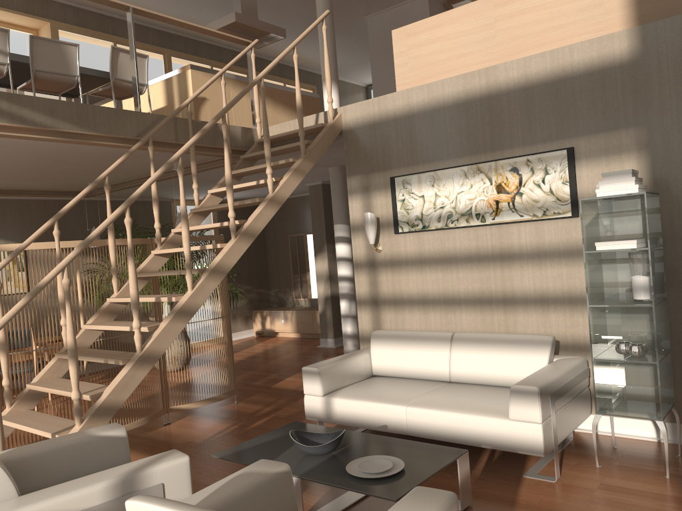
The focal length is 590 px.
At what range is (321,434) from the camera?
3.37 metres

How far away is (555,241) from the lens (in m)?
4.22

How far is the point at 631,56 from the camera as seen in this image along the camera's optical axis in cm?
385

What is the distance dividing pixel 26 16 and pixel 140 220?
9.96ft

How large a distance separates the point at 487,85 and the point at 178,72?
3846mm

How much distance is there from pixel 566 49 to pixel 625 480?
2.81 meters

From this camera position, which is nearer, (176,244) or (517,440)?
(517,440)

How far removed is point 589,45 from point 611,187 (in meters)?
1.18

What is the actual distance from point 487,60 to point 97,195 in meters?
5.04

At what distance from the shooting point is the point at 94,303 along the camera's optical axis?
819 cm

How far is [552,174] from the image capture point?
4.20m

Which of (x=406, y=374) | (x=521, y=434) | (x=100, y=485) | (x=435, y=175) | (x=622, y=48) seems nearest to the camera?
(x=100, y=485)

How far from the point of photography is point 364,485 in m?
2.78

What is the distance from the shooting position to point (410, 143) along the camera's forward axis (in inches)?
194

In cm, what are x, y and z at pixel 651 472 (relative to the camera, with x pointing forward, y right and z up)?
(338, 178, -124)

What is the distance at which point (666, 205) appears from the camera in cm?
378

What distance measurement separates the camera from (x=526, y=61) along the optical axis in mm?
4278

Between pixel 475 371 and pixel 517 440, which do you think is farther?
pixel 475 371

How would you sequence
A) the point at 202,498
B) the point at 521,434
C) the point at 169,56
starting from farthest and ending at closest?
1. the point at 169,56
2. the point at 521,434
3. the point at 202,498

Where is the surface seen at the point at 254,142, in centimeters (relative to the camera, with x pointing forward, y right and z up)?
(597, -87, 114)

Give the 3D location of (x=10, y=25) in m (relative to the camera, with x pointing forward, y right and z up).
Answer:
(7.83, -4.37, 3.05)

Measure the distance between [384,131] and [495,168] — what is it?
3.56 ft

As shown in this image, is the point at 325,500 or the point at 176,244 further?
the point at 176,244
